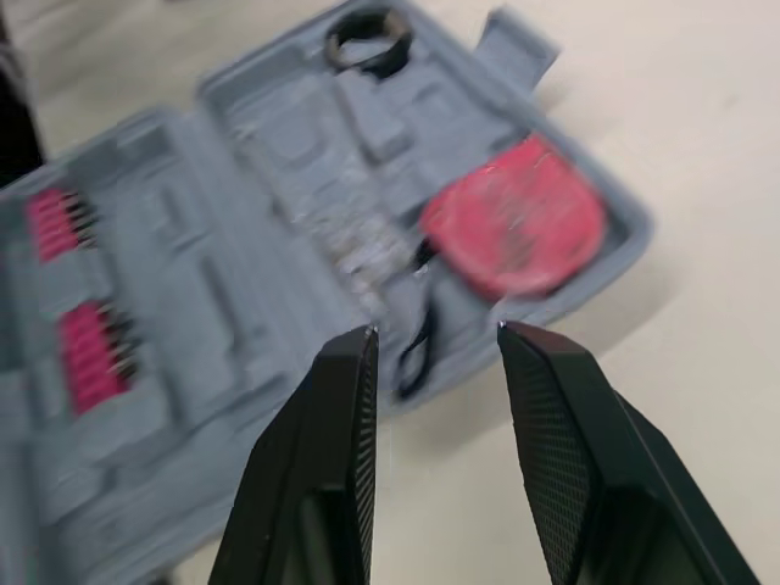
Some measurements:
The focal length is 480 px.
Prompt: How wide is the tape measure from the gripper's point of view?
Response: 59 millimetres

